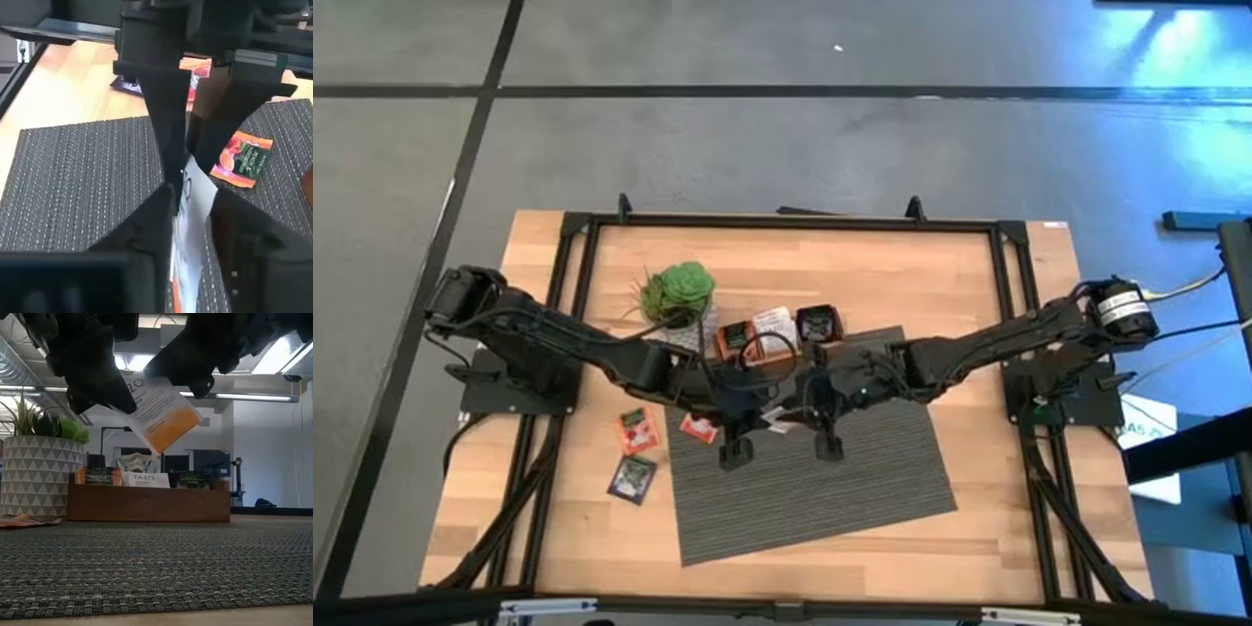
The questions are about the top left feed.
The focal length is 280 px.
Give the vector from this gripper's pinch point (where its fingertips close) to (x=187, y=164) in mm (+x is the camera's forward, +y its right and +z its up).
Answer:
(29, 1, 15)

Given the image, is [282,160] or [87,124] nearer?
[282,160]

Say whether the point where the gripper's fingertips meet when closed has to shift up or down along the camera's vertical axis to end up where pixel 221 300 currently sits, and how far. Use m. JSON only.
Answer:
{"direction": "down", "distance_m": 0.096}

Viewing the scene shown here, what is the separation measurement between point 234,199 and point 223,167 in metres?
0.207

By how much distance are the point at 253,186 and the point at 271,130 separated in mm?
80

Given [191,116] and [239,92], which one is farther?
[191,116]

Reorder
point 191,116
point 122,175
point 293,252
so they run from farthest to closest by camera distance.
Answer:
point 122,175, point 191,116, point 293,252

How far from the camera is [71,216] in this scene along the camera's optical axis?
28.2 cm

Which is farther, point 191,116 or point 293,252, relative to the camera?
point 191,116

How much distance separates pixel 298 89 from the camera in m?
0.355

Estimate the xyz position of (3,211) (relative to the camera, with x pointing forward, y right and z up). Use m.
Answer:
(0.294, -0.156, -0.056)

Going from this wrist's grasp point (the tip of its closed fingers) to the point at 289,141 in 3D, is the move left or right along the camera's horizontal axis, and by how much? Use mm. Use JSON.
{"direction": "right", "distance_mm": 133}

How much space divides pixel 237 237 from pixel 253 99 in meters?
0.068

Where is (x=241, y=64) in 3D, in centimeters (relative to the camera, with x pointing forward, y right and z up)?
(11.6, 3.5, 3.8)

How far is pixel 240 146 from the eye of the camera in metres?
0.308

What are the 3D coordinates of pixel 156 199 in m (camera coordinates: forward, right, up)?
(0.092, 0.000, -0.014)

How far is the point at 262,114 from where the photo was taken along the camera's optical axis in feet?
1.106

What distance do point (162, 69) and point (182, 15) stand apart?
0.076 feet

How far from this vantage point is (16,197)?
30.2cm

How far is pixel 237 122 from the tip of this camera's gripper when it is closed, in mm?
49

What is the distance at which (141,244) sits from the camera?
0.064m

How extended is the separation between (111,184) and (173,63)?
204 millimetres

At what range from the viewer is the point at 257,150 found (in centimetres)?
30.3

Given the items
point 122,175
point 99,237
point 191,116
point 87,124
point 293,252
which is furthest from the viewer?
point 87,124

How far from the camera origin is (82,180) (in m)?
0.306

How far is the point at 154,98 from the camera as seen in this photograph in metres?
0.124

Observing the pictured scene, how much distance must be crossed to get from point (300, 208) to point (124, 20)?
0.234 metres
